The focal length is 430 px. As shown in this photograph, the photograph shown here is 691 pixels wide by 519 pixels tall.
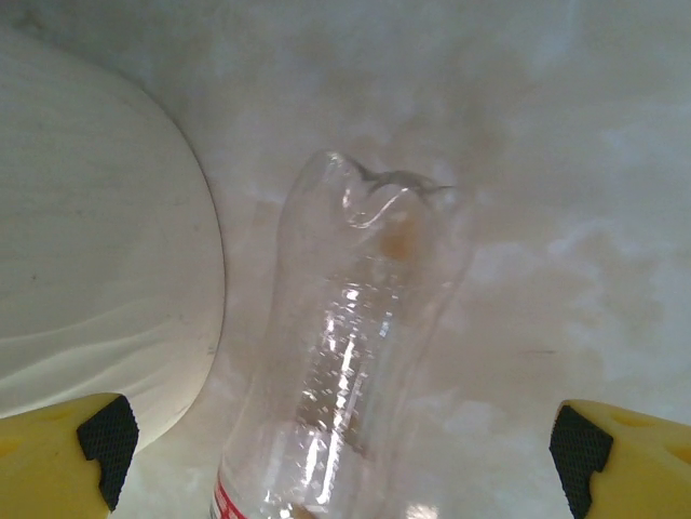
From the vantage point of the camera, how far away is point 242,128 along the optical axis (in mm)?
192

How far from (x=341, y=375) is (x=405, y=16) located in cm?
14.6

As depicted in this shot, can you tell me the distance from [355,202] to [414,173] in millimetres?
26

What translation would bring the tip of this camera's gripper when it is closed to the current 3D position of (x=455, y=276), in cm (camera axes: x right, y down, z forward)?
(4.4, -2.9, 6.9)

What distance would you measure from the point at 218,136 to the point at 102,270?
0.287 ft

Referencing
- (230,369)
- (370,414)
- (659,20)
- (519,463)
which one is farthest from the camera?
(230,369)

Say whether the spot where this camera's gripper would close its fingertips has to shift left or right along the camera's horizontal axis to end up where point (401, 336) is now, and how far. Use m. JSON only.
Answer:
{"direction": "right", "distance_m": 0.025}

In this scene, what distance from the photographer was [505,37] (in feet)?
0.482

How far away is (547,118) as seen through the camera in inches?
5.69

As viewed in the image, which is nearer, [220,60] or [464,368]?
[464,368]

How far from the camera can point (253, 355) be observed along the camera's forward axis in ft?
0.665

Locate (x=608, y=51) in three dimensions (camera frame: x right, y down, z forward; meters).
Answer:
(0.087, -0.068, 0.136)

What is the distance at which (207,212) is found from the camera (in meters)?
0.198

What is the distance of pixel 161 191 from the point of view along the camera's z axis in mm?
174

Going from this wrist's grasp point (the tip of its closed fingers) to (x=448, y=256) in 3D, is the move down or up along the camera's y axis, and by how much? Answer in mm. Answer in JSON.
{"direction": "up", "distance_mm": 37}

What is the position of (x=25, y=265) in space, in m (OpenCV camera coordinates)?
(-0.086, 0.001, 0.116)

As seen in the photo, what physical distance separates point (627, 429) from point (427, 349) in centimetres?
9.6

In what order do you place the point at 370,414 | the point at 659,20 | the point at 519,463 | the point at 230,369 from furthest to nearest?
the point at 230,369 → the point at 370,414 → the point at 519,463 → the point at 659,20

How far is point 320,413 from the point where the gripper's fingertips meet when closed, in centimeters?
10.4

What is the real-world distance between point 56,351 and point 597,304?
17.4 cm

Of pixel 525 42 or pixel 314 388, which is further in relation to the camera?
pixel 314 388

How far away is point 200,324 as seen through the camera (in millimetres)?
191

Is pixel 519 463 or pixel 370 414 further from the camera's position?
pixel 370 414

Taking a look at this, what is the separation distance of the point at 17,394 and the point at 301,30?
163mm

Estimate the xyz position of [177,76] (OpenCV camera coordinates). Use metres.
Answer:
(-0.078, -0.090, 0.203)

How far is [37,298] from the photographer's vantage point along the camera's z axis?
0.118 metres

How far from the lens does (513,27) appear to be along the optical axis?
0.146m
